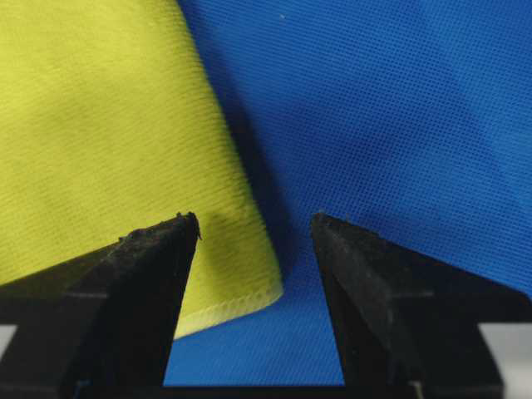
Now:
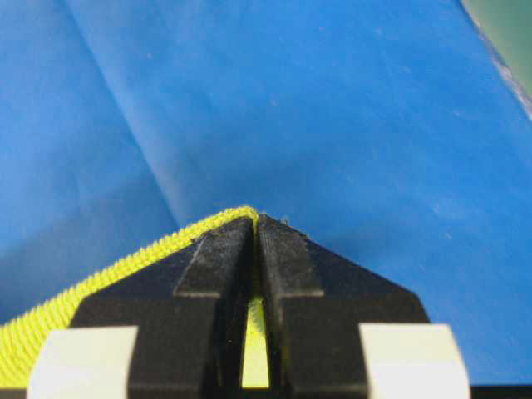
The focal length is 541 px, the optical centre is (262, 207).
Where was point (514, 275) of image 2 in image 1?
out of view
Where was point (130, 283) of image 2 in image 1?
on the gripper
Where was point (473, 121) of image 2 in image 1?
out of view
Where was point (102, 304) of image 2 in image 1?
on the gripper
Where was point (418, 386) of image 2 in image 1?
on the gripper
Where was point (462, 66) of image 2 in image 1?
out of view
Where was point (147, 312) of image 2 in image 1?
on the gripper
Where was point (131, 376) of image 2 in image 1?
on the gripper
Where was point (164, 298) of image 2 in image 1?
on the gripper
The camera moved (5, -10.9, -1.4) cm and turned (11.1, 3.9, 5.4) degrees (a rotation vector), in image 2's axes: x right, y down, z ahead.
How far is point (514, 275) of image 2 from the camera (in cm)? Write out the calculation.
In image 1: out of view, so can't triangulate
Depth by eye ≈ 24.0 cm
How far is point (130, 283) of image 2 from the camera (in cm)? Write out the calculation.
In image 1: it moves with the camera, so can't triangulate
Depth by eye ≈ 9.1 cm
